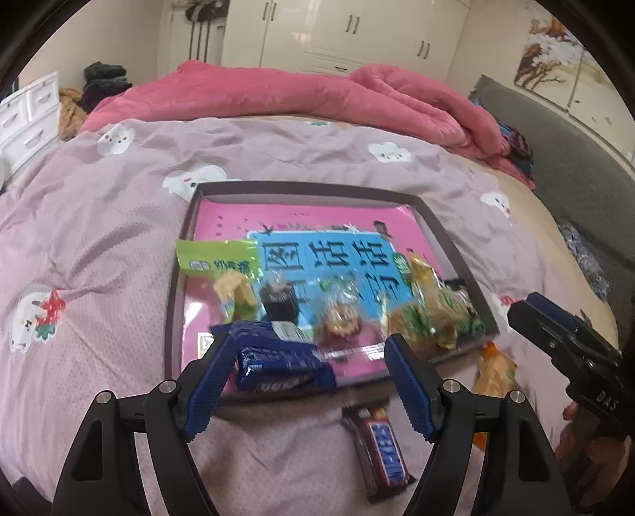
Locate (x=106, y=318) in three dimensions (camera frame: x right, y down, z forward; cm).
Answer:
(-17.9, 4.1, 15.5)

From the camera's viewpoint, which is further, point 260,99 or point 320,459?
point 260,99

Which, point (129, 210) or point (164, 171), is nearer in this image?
point (129, 210)

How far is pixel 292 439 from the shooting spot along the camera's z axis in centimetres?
14.1

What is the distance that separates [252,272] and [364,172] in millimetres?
260

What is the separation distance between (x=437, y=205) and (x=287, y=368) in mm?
347

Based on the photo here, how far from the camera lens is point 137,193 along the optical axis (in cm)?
25.4

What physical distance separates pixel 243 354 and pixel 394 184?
339mm

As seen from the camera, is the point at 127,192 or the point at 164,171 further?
the point at 164,171

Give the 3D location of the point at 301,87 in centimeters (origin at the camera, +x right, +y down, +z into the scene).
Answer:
(-3.0, -50.6, 53.5)

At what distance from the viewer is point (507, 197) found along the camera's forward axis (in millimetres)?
419

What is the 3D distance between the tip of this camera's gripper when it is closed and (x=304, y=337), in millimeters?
37

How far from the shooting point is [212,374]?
81 millimetres

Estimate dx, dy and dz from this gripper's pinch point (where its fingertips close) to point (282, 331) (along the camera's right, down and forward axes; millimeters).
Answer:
(-20, 5, 30)

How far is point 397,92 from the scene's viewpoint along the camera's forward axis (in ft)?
2.380

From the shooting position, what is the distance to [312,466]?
13.0 cm

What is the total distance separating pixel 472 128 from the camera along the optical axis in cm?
72.9

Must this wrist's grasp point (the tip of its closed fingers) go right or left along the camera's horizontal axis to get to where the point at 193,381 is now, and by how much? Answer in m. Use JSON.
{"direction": "left", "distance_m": 0.041}

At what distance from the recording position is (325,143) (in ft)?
1.322

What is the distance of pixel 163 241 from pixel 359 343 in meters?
0.215

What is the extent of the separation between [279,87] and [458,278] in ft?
2.065

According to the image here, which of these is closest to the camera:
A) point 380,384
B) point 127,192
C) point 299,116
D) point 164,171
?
point 380,384

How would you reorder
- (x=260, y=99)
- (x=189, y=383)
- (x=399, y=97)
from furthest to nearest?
(x=399, y=97) → (x=260, y=99) → (x=189, y=383)

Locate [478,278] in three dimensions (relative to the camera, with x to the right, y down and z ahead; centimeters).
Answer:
(22.8, 1.0, 28.2)

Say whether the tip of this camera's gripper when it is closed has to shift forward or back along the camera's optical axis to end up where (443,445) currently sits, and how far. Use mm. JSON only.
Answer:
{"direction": "back", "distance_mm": 84}

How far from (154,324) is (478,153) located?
49.74 inches

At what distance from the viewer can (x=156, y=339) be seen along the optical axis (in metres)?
0.162
